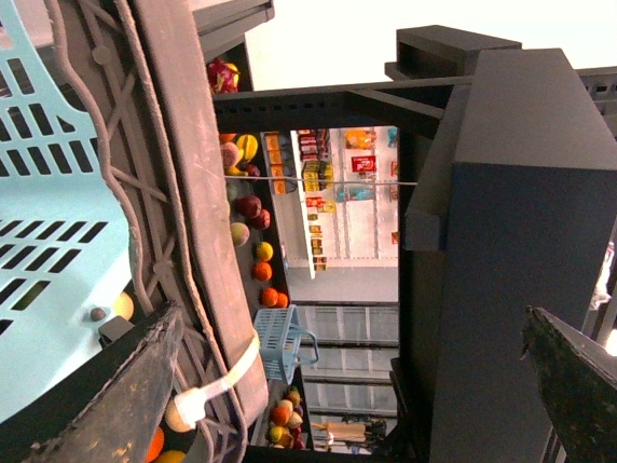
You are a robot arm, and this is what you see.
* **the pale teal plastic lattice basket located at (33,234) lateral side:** left
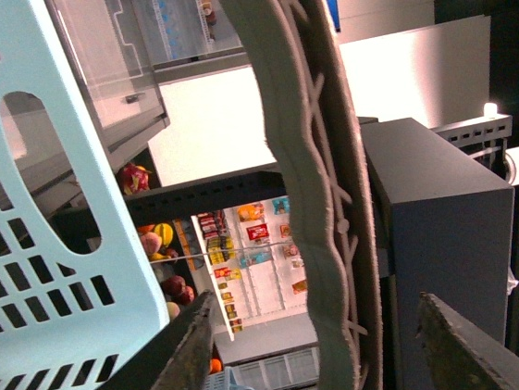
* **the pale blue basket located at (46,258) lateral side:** left
